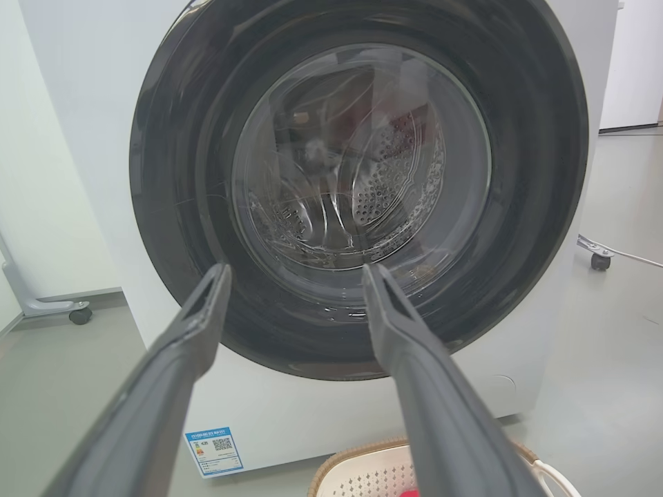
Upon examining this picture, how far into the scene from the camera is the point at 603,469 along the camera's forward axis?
56.6 cm

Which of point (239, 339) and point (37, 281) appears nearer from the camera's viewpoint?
point (239, 339)

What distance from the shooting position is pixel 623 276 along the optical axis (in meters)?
1.12

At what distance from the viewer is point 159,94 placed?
295 millimetres

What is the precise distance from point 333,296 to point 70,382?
30.70 inches

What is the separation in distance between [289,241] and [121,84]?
0.809 ft

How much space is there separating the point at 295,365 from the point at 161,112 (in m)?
0.34

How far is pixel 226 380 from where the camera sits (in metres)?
0.47

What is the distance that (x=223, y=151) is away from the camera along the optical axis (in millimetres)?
350

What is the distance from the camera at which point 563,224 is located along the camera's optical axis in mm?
441

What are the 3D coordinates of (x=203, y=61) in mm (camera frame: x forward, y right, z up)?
(297, -115, 168)

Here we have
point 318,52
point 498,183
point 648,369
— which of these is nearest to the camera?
point 318,52

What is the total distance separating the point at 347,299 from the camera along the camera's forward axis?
17.99 inches

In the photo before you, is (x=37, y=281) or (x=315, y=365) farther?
(x=37, y=281)

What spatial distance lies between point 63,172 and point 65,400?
0.58 m

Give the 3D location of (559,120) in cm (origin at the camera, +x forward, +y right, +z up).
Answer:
(38.6, 24.1, 13.6)

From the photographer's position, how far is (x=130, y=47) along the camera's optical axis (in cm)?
29.7

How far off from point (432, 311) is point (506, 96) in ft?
0.87

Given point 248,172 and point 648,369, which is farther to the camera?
point 648,369

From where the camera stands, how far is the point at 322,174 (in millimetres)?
422

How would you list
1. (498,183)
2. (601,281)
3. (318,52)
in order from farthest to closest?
(601,281), (498,183), (318,52)

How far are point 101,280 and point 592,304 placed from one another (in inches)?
56.94

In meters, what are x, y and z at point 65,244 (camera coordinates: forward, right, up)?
(0.892, -0.770, 0.013)
